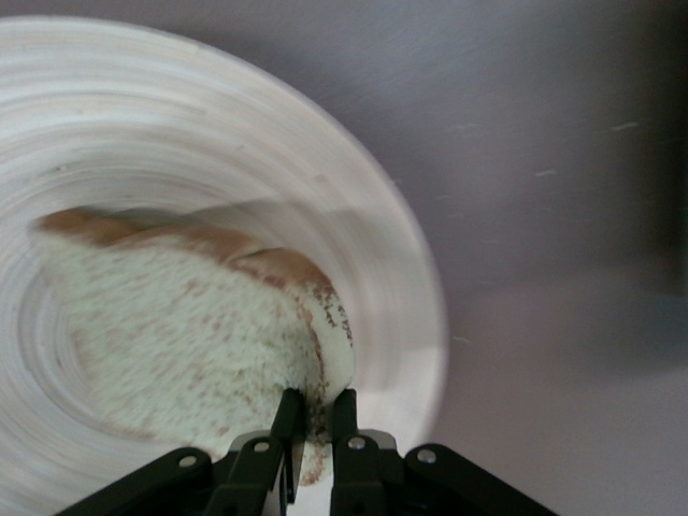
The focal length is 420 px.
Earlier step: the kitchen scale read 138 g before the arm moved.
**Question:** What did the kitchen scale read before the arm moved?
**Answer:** 138 g

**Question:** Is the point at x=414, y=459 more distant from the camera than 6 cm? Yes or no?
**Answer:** Yes

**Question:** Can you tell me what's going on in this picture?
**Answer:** A black two-fingered gripper is at the edge of a slice of bread lying on a round, pale plate on a grey surface.

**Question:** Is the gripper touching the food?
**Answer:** Yes, it seems to be.

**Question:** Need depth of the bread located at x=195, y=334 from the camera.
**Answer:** Approximately 16.7 cm

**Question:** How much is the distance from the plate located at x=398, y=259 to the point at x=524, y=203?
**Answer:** Approximately 9.1 cm

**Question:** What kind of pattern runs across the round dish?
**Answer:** It has streaky, concentric circular lines in whitish and beige tones.

